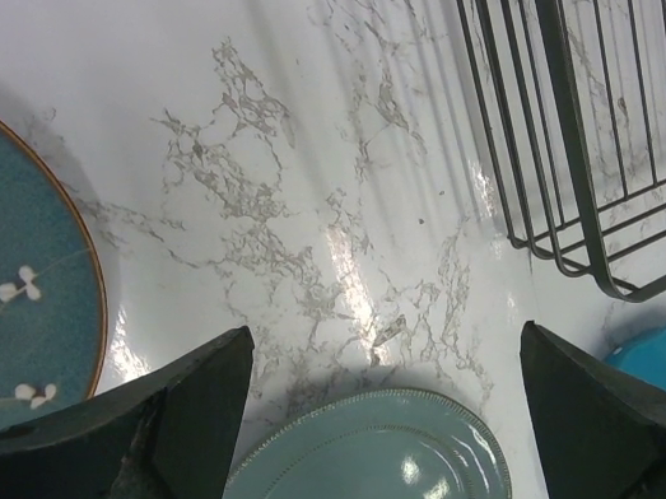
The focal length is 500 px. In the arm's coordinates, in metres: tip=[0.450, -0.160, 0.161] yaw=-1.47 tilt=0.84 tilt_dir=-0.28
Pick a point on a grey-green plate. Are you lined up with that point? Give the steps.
Grey-green plate: at (383, 483)
Spot straight below the gripper: (286, 280)
Gap right in the picture: about 0.062 m
Gap up in the picture: about -0.139 m
Picture right, in the arm's axes = (cos(yaw), sin(yaw)) = (cos(-1.47), sin(-1.47)) = (0.101, -0.995)
Picture up, in the arm's axes = (-sin(yaw), cos(yaw)) = (0.995, 0.101)
Move = gap right * picture right + gap up * picture up = 0.062 * (0.101, -0.995) + (-0.139) * (0.995, 0.101) = (-0.132, -0.076) m
New position = tip + move = (0.450, -0.160) + (-0.132, -0.076) = (0.318, -0.236) m
Distance to move = sqrt((-0.132)^2 + (-0.076)^2) = 0.152 m
Lined up (within 0.02 m)? 0.152 >= 0.02, so no
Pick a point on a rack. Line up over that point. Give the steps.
Rack: at (601, 107)
Spot straight below the gripper: (286, 280)
Gap right in the picture: about 0.231 m
Gap up in the picture: about 0.114 m
Picture right, in the arm's axes = (cos(yaw), sin(yaw)) = (cos(-1.47), sin(-1.47)) = (0.101, -0.995)
Picture up, in the arm's axes = (-sin(yaw), cos(yaw)) = (0.995, 0.101)
Move = gap right * picture right + gap up * picture up = 0.231 * (0.101, -0.995) + 0.114 * (0.995, 0.101) = (0.137, -0.218) m
New position = tip + move = (0.450, -0.160) + (0.137, -0.218) = (0.587, -0.378) m
Distance to move = sqrt(0.137^2 + (-0.218)^2) = 0.257 m
Lined up before moving (within 0.02 m)? 0.257 >= 0.02, so no
